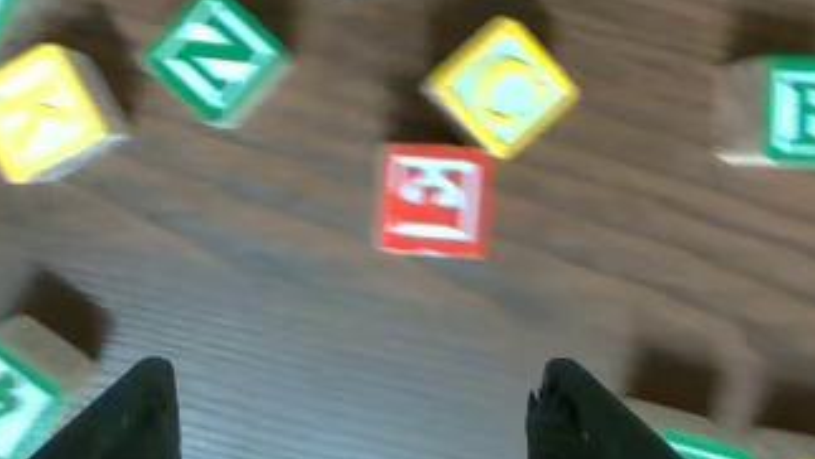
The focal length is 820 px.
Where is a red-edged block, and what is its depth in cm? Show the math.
Location: (435, 175)
Opposite edges: (378, 198), (489, 204)
Size in pixels = sqrt((489 - 378)**2 + (204 - 198)**2) = 111 px
Real size ~ 3.1 cm
Distance from the camera = focal length * real size / size in pixels = 820 * 3.1 / 111 = 22.9 cm
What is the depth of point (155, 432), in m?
0.084
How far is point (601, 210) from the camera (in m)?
0.259
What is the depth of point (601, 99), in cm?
26.0
